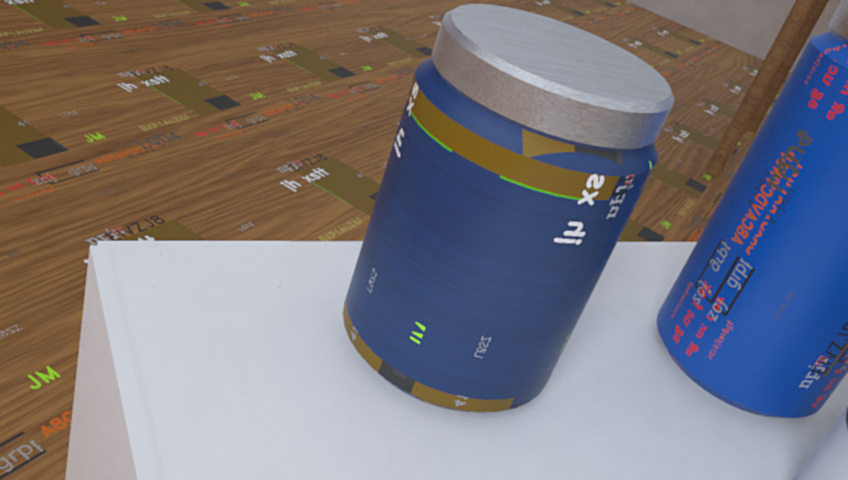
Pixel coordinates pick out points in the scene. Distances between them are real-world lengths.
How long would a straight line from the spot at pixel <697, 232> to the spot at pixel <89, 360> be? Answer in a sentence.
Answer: Measured in 3D, the distance from the spot at pixel <697, 232> to the spot at pixel <89, 360> is 1094 millimetres.
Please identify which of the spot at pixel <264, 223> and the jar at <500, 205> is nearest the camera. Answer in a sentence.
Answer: Between the spot at pixel <264, 223> and the jar at <500, 205>, the one that comes first in depth is the jar at <500, 205>.
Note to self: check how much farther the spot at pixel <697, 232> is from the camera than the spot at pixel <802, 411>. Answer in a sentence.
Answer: Taking the spot at pixel <802, 411> as the reference, the spot at pixel <697, 232> is farther away by 923 millimetres.
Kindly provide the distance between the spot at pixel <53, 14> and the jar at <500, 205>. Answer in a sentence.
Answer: Going straight from the spot at pixel <53, 14> to the jar at <500, 205> covers 1185 millimetres.
